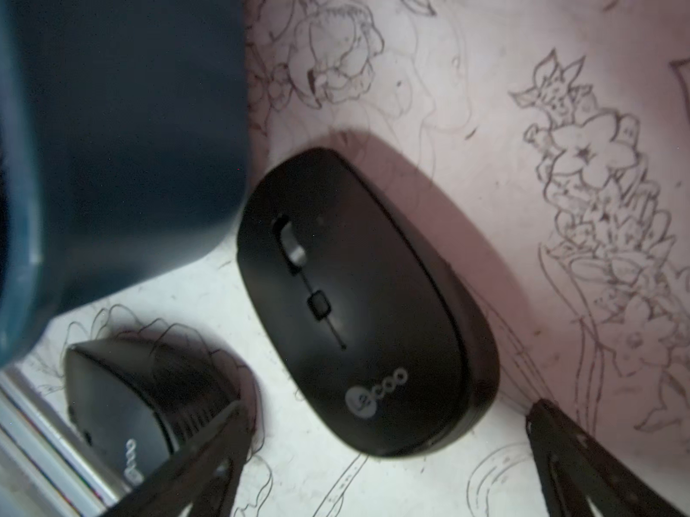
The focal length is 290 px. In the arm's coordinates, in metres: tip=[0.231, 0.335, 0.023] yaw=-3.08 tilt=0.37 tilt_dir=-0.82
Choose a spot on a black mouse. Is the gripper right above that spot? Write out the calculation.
Black mouse: pixel (374, 322)
Spot straight below the gripper: (390, 420)
Offset right in the image ≈ -0.002 m
Offset up in the image ≈ 0.038 m
Image right, in the arm's axes = (cos(yaw), sin(yaw)) = (cos(-3.08), sin(-3.08)) = (-0.998, -0.062)
Image up, in the arm's axes = (-sin(yaw), cos(yaw)) = (0.062, -0.998)
Move = offset right × image right + offset up × image up = -0.002 × (-0.998, -0.062) + 0.038 × (0.062, -0.998) = (0.004, -0.038) m
New position = tip + move = (0.231, 0.335) + (0.004, -0.038) = (0.235, 0.297) m
Distance to move = √(0.004² + (-0.038)²) = 0.038 m
Lined up (within 0.02 m)? 0.038 ≥ 0.02, so no
